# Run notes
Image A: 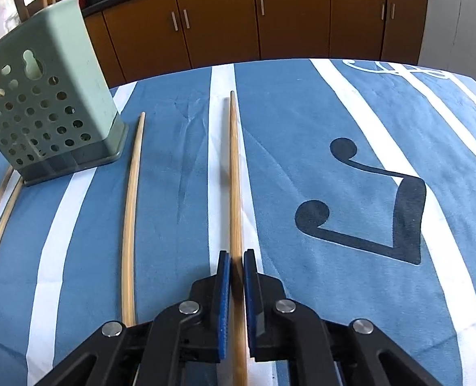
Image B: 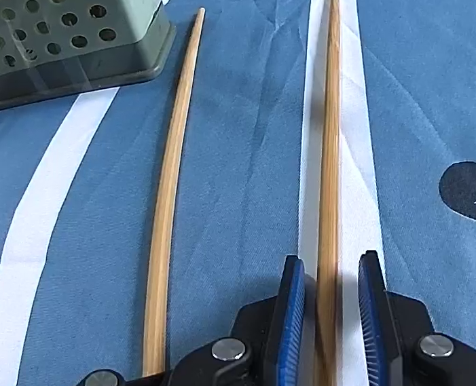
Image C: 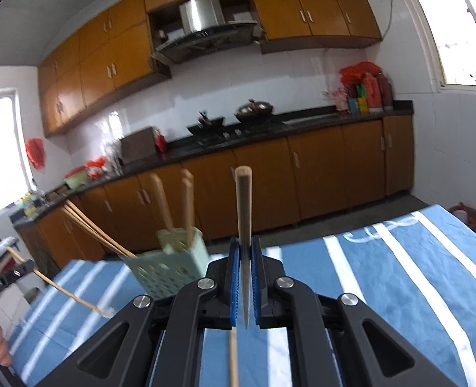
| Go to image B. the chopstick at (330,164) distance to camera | 15.5cm. |
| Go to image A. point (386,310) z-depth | 10.4cm. |
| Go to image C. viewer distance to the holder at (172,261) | 27.7cm. |
